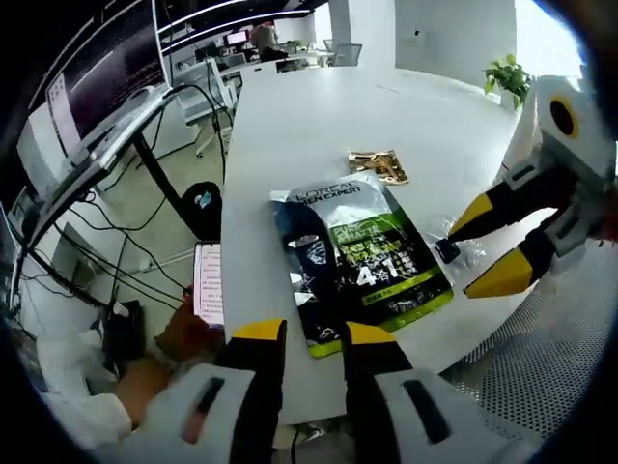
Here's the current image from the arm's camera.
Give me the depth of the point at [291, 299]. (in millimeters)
148
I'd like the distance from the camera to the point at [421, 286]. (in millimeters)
139
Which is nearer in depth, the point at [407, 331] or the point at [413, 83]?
point at [407, 331]
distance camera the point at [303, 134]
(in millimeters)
297
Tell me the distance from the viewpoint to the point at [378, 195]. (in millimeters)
199
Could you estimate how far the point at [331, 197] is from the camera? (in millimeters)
200
